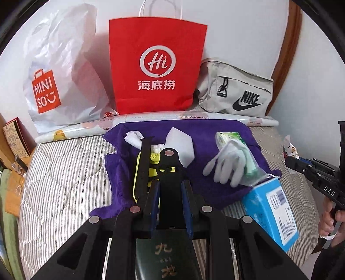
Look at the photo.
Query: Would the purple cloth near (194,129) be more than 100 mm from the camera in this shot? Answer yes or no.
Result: yes
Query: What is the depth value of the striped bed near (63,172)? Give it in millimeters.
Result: 220 mm
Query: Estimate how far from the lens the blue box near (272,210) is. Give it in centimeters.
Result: 17 cm
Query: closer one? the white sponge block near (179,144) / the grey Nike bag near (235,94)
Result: the white sponge block
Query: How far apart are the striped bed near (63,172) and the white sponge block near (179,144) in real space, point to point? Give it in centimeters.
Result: 27 cm
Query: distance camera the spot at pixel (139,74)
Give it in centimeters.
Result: 30 cm
